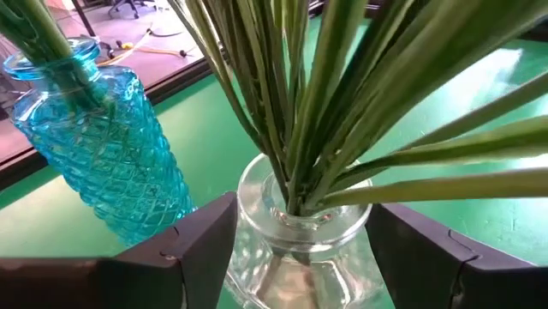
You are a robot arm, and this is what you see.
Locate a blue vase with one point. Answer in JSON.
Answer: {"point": [98, 142]}
